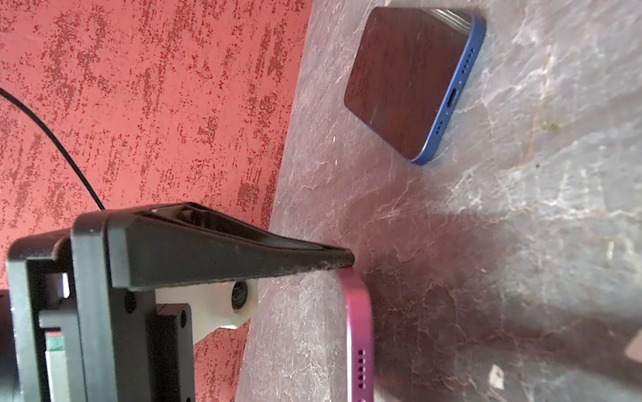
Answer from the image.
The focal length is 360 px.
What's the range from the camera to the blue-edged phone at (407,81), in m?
The blue-edged phone at (407,81) sits about 0.210 m away.
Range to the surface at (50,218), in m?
It's roughly 0.524 m from the lens.
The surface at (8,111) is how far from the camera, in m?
The surface at (8,111) sits about 0.519 m away.
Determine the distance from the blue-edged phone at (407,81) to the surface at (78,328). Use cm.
18.3 cm or so.
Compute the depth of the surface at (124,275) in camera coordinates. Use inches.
The depth is 4.4 in.
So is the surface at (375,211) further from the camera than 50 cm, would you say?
No
